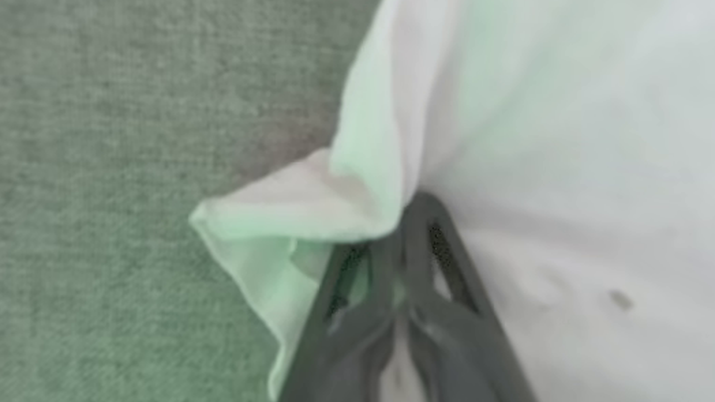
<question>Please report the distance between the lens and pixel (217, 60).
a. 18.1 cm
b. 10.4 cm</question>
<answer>b</answer>
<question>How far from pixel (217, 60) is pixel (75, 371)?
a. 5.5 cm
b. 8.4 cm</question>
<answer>a</answer>
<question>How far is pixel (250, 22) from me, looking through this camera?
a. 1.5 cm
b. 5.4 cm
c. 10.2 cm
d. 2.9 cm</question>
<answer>c</answer>
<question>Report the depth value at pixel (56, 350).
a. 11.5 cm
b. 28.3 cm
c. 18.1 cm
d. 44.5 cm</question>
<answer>a</answer>
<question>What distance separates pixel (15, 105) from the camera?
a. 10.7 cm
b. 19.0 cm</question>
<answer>a</answer>
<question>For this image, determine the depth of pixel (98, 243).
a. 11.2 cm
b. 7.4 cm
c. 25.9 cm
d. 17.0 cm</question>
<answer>a</answer>
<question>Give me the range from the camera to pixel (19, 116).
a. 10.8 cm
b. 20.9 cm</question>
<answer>a</answer>
